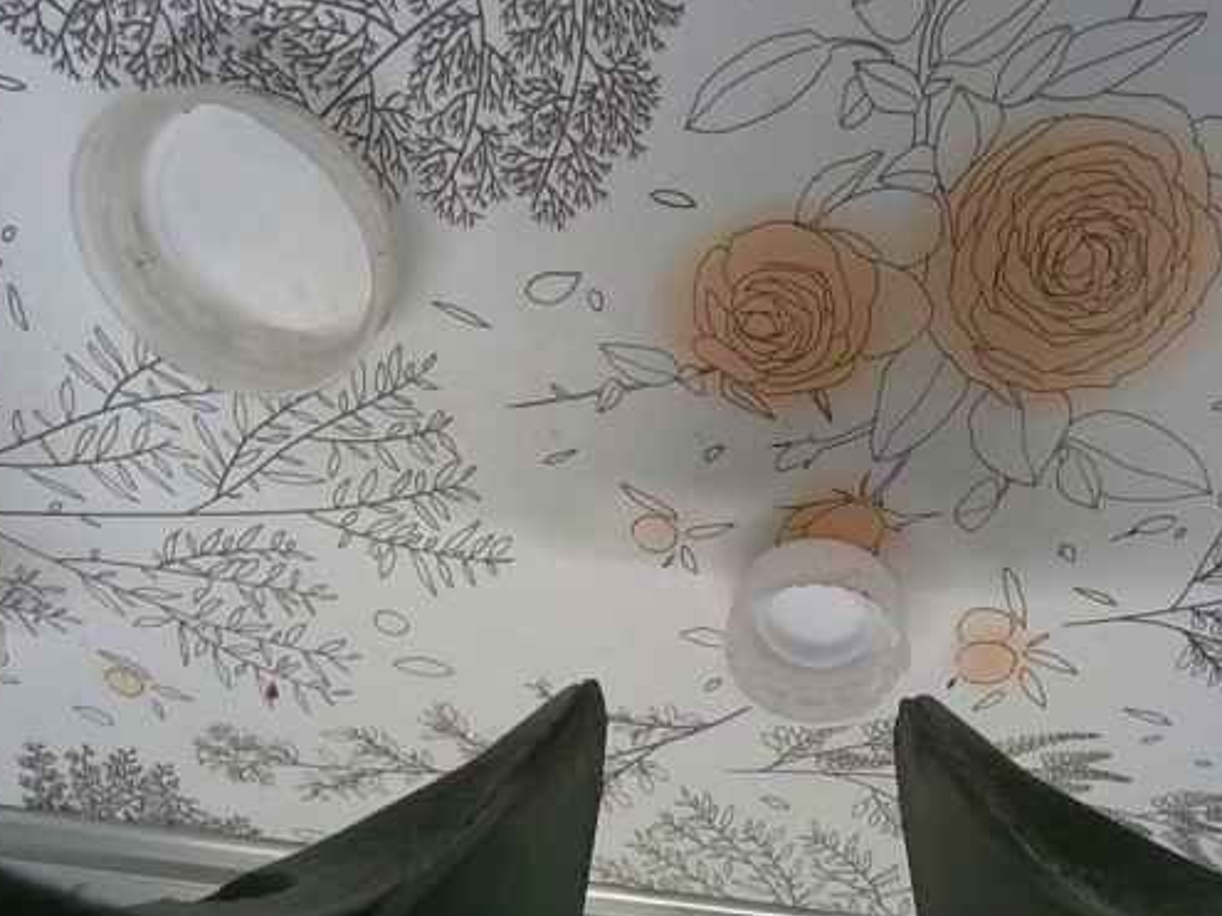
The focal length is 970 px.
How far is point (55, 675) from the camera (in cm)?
19.6
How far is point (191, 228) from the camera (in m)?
0.139
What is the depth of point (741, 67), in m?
0.123
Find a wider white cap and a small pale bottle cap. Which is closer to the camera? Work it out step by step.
Wider white cap: pixel (235, 238), depth ≈ 13.9 cm
Small pale bottle cap: pixel (818, 630), depth ≈ 17.0 cm
Depths: 13.9 < 17.0
Closer to the camera: wider white cap
